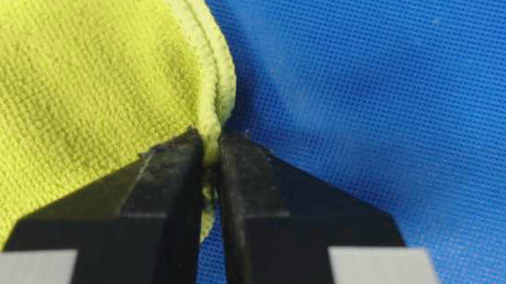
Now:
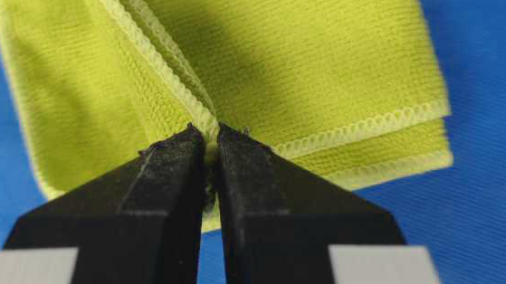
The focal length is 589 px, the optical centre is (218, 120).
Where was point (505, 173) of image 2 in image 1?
out of view
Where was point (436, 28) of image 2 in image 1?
out of view
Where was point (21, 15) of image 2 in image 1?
out of view
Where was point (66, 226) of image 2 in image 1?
on the gripper
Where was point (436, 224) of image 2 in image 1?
out of view
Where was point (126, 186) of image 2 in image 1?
on the gripper
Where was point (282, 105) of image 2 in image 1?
out of view
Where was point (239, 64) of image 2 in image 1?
out of view
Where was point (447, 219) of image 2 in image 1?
out of view
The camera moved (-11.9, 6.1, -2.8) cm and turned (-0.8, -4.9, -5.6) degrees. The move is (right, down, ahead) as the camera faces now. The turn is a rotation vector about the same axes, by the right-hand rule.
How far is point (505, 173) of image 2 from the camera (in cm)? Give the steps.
In image 1: out of view, so can't triangulate
Estimated depth: about 18.7 cm
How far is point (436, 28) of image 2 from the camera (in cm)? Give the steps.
In image 1: out of view, so can't triangulate
Estimated depth: about 19.0 cm
